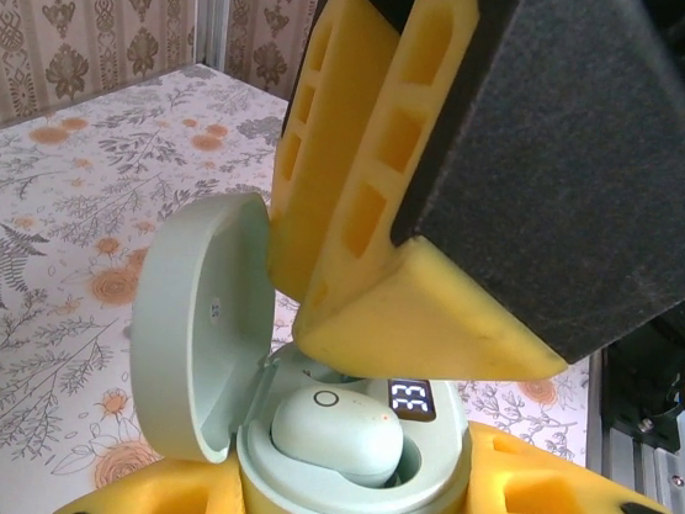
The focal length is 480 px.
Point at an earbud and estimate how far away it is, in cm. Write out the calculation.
Location: (333, 428)
Opposite edges: (278, 407), (401, 455)
Apparent span = √((401 - 278)² + (455 - 407)²) = 132 px
Real span ≈ 2.0 cm
Depth = focal length × real span / apparent span = 480 × 2.0 / 132 = 7.3 cm
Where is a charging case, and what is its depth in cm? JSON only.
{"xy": [210, 387], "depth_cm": 7.6}
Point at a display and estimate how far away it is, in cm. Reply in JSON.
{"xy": [409, 397], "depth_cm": 8.6}
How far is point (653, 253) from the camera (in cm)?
6.1
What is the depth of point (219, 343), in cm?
8.1
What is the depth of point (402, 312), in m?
0.061
